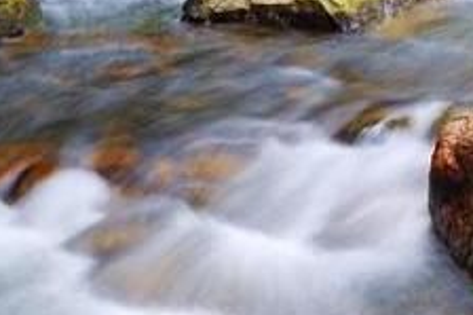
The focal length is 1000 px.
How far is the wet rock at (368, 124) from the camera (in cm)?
489.8
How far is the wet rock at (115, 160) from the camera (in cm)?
480.9
